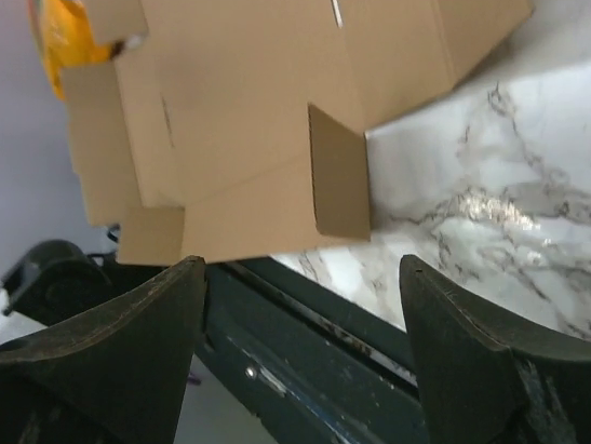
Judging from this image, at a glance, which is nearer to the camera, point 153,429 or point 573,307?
point 153,429

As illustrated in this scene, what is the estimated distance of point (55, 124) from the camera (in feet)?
2.124

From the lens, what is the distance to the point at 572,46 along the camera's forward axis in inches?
5.57

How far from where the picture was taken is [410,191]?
0.210 metres

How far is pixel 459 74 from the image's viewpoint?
163 mm

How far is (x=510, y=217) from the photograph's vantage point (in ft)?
0.560

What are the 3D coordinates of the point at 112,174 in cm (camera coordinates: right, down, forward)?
(-20.2, -5.3, 47.8)

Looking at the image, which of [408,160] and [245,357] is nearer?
[408,160]

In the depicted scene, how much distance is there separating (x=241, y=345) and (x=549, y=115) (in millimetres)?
315

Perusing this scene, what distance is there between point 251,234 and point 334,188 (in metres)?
0.149

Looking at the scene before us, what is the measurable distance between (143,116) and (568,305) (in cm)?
44.4

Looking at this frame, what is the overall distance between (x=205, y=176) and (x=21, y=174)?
410 millimetres

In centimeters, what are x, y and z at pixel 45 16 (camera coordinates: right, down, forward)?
(-27.5, -22.7, 47.3)

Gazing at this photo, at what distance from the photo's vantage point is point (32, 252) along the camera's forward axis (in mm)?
435

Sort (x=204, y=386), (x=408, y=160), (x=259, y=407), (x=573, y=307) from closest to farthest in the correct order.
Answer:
(x=573, y=307) → (x=408, y=160) → (x=259, y=407) → (x=204, y=386)

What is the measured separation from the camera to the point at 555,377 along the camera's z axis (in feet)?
0.171

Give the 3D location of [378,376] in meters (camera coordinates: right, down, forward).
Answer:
(0.050, 0.092, 0.253)

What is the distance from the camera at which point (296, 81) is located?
265 millimetres

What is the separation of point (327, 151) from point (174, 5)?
0.283m

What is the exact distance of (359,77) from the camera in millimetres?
222

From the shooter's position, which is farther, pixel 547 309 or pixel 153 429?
pixel 547 309

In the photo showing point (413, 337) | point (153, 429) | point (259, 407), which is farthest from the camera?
point (259, 407)

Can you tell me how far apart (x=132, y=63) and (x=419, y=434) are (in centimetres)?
46.5
